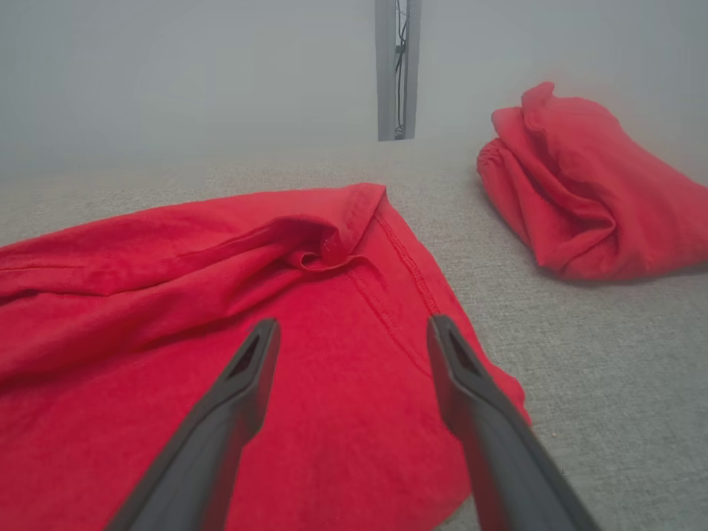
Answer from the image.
Prompt: Is it the grey post @ x=397, y=66 or the spot at pixel x=202, y=359 that's farther from the camera?
Response: The grey post @ x=397, y=66

Prompt: Is it the spot at pixel x=194, y=303 or the spot at pixel x=89, y=183 that's farther from the camera?
Response: The spot at pixel x=89, y=183

Prompt: Is it the spot at pixel x=42, y=179 or the spot at pixel x=85, y=107 that's farther from the camera?
Response: The spot at pixel x=85, y=107

